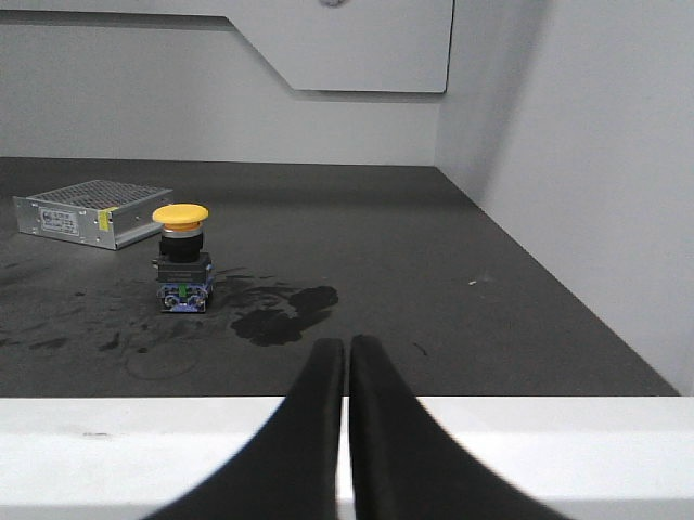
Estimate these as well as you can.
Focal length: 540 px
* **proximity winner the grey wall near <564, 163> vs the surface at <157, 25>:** The grey wall near <564, 163>.
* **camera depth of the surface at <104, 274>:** 47.1cm.
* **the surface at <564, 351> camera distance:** 36.9cm.
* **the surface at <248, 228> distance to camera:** 61.2cm.
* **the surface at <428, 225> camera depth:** 63.3cm.
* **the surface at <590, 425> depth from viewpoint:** 25.7cm.
